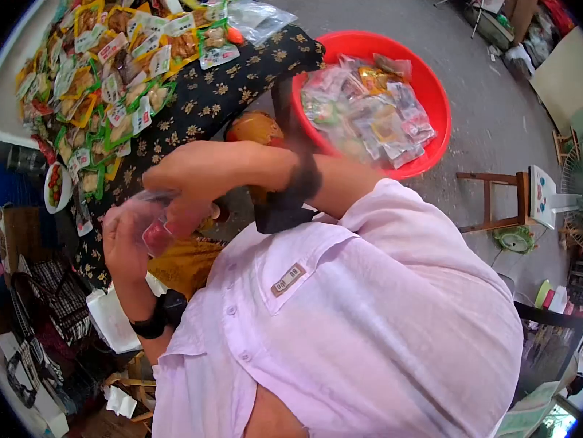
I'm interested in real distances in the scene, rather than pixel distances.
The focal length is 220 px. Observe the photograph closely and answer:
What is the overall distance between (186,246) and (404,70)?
103.3 centimetres

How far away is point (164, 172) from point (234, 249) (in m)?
0.19

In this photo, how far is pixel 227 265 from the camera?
12.75 inches

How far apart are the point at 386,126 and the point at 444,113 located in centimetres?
28.0

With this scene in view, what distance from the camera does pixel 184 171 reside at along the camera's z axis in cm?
19.1

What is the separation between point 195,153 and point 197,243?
32.8cm

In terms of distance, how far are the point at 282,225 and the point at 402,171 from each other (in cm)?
64.7

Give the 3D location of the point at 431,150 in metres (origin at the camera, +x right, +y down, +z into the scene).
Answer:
(0.548, -0.269, 0.720)

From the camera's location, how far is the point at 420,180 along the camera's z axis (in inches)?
33.75

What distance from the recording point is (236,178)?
200 mm

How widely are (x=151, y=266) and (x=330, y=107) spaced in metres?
0.75

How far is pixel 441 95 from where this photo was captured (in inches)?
25.77

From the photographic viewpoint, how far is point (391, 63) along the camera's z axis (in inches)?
28.59

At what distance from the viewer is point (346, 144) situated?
738mm

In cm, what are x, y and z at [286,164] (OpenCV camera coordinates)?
(-0.5, -5.4, 21.5)

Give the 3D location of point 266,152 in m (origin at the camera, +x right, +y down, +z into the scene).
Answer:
(-0.024, -0.063, 0.206)

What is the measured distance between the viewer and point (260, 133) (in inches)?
15.77

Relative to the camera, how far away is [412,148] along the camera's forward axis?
0.72 meters
